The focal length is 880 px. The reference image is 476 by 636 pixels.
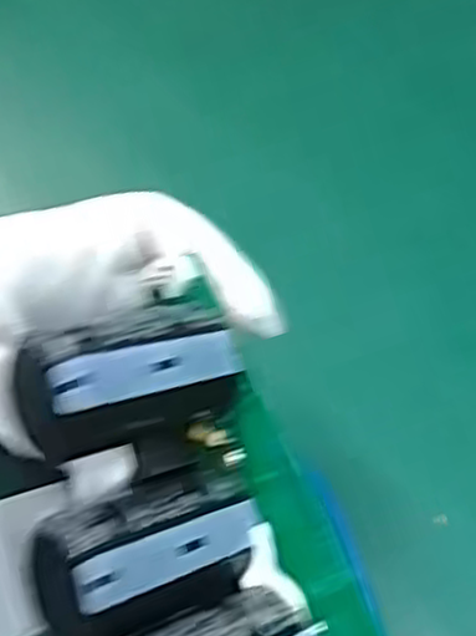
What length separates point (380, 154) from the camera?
1.281ft

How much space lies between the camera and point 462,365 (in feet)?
1.13

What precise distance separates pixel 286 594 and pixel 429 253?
0.17m

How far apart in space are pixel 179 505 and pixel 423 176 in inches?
8.06

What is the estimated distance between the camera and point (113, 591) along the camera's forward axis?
0.22 metres

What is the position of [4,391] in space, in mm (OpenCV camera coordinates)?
(-66, 20, 258)

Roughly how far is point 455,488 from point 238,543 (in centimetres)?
11.5

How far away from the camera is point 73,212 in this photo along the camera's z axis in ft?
0.89

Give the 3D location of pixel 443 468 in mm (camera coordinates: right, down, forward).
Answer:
(77, 56, 330)

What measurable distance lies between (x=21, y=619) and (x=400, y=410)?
0.16m

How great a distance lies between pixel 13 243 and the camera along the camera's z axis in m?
0.27

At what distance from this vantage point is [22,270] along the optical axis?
0.26m

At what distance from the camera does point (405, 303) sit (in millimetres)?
361

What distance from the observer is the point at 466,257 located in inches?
14.33

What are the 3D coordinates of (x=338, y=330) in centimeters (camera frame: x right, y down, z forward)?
(4.1, 0.5, 35.9)

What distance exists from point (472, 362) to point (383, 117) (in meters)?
0.12

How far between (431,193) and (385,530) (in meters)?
0.15

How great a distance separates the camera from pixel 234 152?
0.40m
